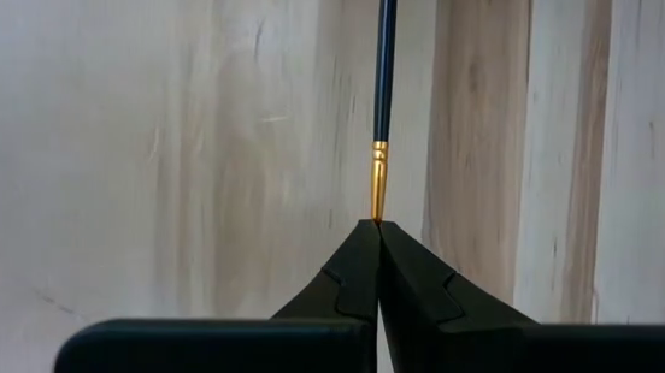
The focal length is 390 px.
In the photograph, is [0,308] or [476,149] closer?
[0,308]

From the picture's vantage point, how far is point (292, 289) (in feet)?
0.414

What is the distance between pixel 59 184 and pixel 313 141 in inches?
2.83

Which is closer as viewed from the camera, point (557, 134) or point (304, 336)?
point (304, 336)

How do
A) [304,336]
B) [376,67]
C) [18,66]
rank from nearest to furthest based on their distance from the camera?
[304,336]
[18,66]
[376,67]

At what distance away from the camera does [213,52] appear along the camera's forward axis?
0.116 meters

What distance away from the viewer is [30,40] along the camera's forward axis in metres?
0.102

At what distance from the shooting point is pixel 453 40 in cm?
14.2

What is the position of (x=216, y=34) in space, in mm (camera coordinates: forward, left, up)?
(116, 35, 46)

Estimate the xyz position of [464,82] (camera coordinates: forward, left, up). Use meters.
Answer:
(0.144, -0.050, 0.039)

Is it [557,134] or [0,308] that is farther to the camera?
[557,134]

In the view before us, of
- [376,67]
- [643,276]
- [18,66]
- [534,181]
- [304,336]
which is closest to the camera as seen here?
[304,336]

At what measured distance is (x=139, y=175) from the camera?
0.111 meters

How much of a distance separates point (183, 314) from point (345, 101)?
0.083m

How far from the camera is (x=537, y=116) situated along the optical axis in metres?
0.155

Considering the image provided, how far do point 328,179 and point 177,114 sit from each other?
0.163 ft

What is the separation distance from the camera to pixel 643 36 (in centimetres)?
17.4

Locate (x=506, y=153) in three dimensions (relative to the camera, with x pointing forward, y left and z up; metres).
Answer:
(0.151, -0.068, 0.013)

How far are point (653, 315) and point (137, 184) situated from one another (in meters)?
0.227

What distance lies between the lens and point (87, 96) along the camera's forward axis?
10.7 centimetres

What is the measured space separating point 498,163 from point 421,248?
8.0cm

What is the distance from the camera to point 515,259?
154 mm

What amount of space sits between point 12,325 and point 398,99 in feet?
0.425
